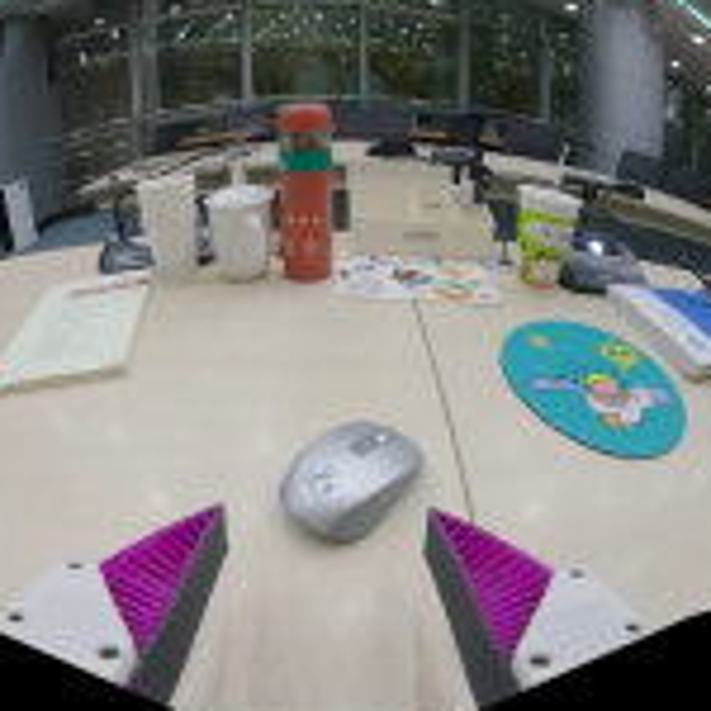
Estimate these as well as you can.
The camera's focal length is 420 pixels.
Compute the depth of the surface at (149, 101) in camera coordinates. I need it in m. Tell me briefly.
The depth of the surface at (149, 101) is 3.90 meters.
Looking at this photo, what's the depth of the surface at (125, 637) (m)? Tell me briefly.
The surface at (125, 637) has a depth from the camera of 0.06 meters.
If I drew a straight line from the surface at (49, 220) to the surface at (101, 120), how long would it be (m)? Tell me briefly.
Between the surface at (49, 220) and the surface at (101, 120), the distance is 1.41 meters.
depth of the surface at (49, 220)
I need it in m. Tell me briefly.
The surface at (49, 220) appears at a camera distance of 3.84 meters.
